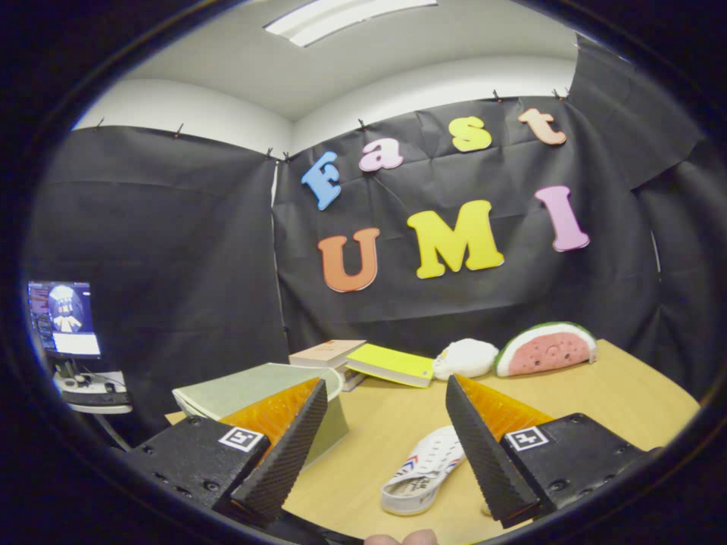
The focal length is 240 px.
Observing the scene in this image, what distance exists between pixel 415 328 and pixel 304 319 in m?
0.590

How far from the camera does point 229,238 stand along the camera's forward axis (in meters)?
1.138

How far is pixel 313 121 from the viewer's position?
211.4 centimetres

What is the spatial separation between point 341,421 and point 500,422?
416 millimetres

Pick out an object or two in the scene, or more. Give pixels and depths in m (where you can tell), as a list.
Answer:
- white shoe [423, 471]
- white plush [466, 357]: 0.593 m
- wooden table [624, 393]
- watermelon cushion [547, 350]: 0.474 m

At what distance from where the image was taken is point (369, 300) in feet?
3.520

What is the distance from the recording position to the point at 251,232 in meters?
1.257

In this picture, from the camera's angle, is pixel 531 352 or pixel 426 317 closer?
pixel 531 352

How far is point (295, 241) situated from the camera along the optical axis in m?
1.311

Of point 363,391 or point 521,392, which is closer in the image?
point 521,392

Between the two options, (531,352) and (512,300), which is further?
(512,300)

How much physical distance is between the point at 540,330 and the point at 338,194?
1.168 metres

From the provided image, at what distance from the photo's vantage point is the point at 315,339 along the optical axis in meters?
1.179

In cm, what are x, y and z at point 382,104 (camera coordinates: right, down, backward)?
(10.0, -160.6, -154.4)

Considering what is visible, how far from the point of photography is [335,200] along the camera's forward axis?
1255 millimetres

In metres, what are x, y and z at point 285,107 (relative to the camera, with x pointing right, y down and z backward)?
(-1.003, -2.236, -2.105)

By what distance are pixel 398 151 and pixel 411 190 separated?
11.78 inches

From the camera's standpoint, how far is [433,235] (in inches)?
38.67
